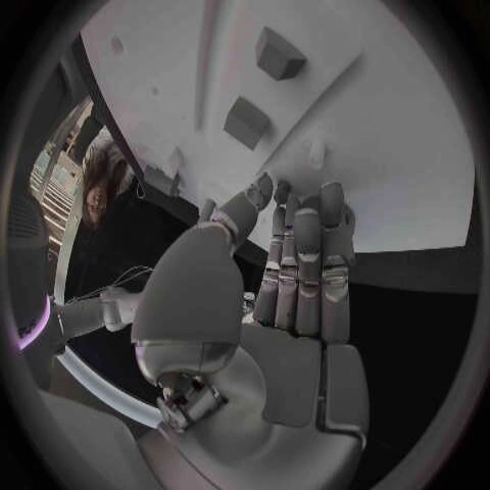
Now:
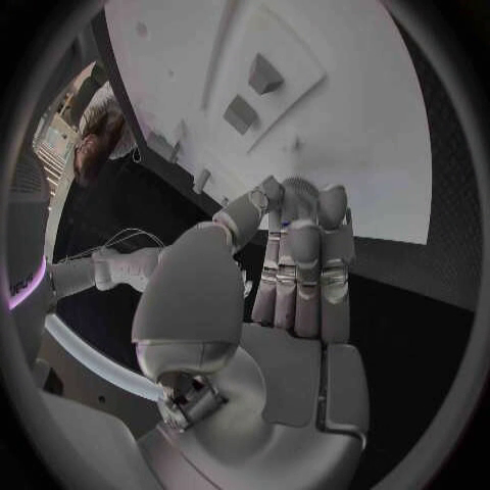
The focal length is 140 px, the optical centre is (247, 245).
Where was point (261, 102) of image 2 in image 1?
[276, 99]
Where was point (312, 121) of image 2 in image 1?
[344, 119]
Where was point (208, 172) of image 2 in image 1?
[213, 201]
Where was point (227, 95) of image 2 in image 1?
[226, 102]
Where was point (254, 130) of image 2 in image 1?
[268, 140]
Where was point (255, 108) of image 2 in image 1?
[267, 111]
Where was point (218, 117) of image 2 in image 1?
[219, 133]
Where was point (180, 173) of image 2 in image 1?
[184, 205]
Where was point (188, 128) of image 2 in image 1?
[185, 155]
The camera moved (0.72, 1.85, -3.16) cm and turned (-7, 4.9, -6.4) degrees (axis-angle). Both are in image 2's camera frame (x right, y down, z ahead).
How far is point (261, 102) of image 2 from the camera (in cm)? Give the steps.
Match in image 1: (276, 99)
Lens distortion: too large to triangulate
Depth ≈ 8.6 cm
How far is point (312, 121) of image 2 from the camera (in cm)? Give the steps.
Match in image 1: (344, 119)
Lens distortion: too large to triangulate
Depth ≈ 8.6 cm
